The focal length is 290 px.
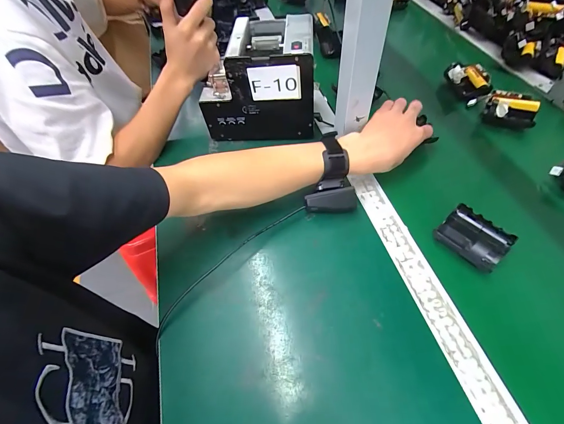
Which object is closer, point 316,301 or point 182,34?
point 316,301

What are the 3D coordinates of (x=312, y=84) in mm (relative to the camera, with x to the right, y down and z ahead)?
(45, -186, 424)

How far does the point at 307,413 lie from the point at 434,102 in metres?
0.611

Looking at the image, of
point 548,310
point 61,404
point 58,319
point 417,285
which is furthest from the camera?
point 548,310

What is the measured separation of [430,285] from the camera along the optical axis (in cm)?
34.5

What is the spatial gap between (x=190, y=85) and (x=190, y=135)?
3.31 inches

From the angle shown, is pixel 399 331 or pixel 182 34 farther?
pixel 182 34

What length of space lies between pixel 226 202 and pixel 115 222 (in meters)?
0.122

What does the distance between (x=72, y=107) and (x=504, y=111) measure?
2.228 feet

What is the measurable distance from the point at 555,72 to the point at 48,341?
87.3 cm

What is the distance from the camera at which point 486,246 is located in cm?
35.2

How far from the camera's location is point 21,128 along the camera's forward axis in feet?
1.308

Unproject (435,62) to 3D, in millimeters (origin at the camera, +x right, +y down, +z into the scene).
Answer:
(475, -461, 879)

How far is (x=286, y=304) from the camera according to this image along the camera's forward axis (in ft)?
1.141

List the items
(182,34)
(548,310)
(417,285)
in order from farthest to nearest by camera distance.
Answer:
1. (182,34)
2. (548,310)
3. (417,285)

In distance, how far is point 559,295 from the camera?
1.265 feet

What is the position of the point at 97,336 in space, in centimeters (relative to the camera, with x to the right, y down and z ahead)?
(-16.7, 11.3, 26.7)

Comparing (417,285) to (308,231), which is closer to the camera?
(417,285)

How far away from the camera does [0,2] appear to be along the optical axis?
0.363 metres

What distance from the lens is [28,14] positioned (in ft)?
1.268

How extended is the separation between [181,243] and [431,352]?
13.02 inches

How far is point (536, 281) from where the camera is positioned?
15.95 inches

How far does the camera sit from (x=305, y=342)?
1.055 ft
